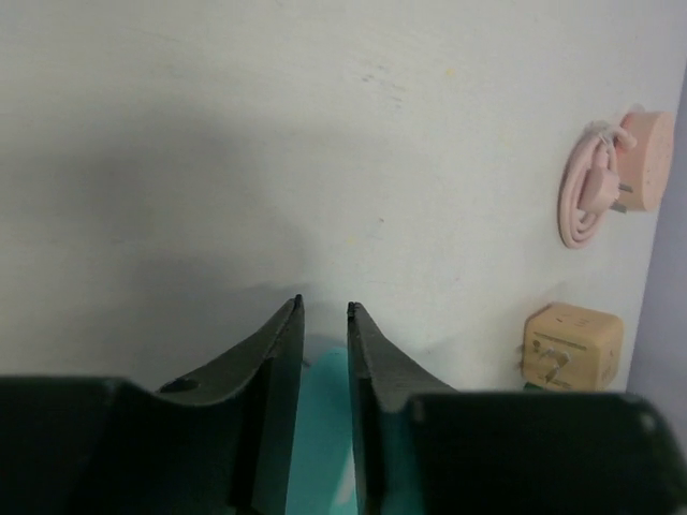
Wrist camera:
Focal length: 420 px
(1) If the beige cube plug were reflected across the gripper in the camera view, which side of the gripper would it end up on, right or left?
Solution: left
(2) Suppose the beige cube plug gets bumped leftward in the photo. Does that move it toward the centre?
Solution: yes
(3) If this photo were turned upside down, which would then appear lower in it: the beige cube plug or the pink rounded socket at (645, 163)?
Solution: the pink rounded socket
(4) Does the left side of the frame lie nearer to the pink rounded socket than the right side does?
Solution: no
